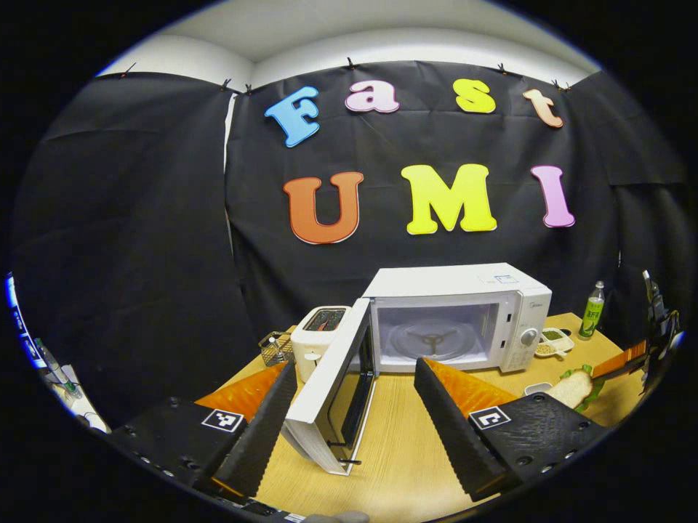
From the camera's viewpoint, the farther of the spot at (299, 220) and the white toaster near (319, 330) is the spot at (299, 220).
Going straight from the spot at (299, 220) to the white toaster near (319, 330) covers 52cm.
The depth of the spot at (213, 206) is 80cm.
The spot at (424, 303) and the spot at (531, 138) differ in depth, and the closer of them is the spot at (424, 303).
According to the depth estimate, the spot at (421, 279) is 54cm from the camera.
